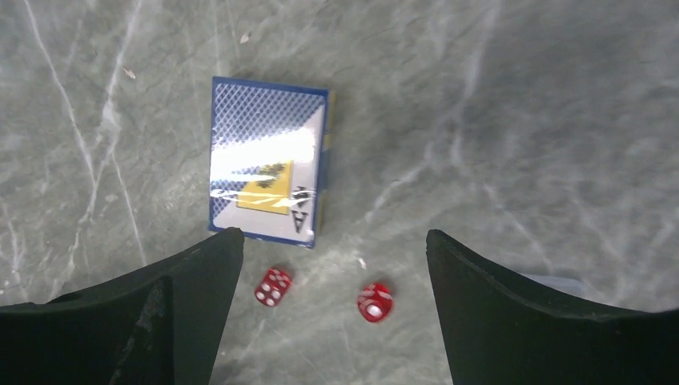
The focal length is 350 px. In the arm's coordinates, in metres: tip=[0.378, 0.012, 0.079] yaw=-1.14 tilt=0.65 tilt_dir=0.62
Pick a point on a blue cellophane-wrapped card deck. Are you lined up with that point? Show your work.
Blue cellophane-wrapped card deck: at (268, 160)
Spot straight below the gripper: (352, 195)
Gap right in the image: about -0.044 m
Gap up in the image: about 0.024 m
Image right, in the arm's axes = (cos(yaw), sin(yaw)) = (cos(-1.14), sin(-1.14)) = (0.418, -0.909)
Image up, in the arm's axes = (-sin(yaw), cos(yaw)) = (0.909, 0.418)
Move = gap right * image right + gap up * image up = -0.044 * (0.418, -0.909) + 0.024 * (0.909, 0.418) = (0.003, 0.050) m
Target = tip + move = (0.378, 0.012) + (0.003, 0.050) = (0.381, 0.062) m
Distance to move = sqrt(0.003^2 + 0.050^2) = 0.050 m
Lined up (within 0.02 m)? 0.050 >= 0.02, so no
